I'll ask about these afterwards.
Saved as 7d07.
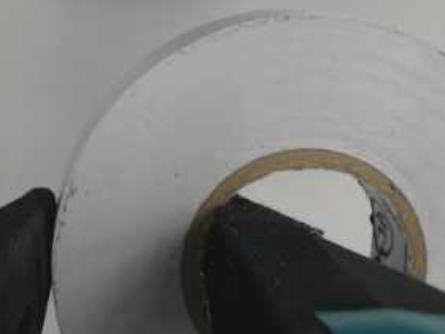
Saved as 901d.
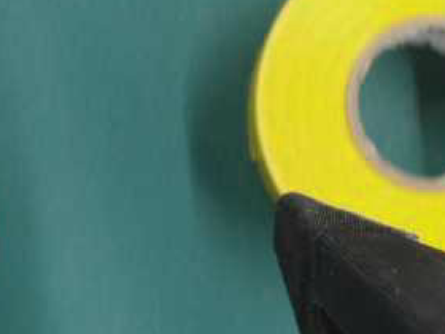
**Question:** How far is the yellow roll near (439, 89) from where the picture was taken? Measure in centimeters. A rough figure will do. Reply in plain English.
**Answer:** 24 cm from the camera.

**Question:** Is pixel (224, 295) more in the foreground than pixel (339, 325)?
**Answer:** no

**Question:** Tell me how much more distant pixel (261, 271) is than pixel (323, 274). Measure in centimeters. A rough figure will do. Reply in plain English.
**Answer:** 9 cm more distance.

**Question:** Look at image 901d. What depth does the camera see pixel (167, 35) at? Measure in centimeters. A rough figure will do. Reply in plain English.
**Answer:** 23 cm.

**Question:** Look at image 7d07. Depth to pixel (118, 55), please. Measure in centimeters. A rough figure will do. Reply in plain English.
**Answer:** The camera is 25 cm from pixel (118, 55).

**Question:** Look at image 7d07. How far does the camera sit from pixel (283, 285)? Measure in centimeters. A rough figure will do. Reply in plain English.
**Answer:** The camera is 11 cm from pixel (283, 285).

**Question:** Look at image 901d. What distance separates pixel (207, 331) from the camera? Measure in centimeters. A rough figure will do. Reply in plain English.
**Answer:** I'd say 23 cm.

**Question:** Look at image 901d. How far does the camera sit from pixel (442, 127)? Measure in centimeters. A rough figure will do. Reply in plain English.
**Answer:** Its depth is about 24 cm.

